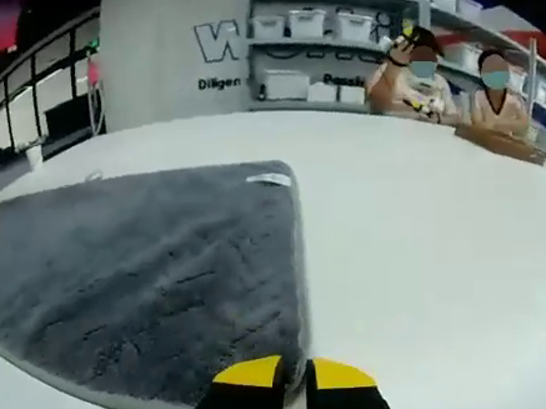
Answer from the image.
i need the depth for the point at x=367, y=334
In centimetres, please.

17

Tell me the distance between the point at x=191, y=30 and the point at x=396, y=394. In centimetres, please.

224

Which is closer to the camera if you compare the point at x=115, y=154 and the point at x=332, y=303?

point at x=332, y=303

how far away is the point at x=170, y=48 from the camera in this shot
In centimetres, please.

171

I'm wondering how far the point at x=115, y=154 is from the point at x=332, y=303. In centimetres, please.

55

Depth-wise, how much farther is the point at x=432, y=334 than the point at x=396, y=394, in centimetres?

4

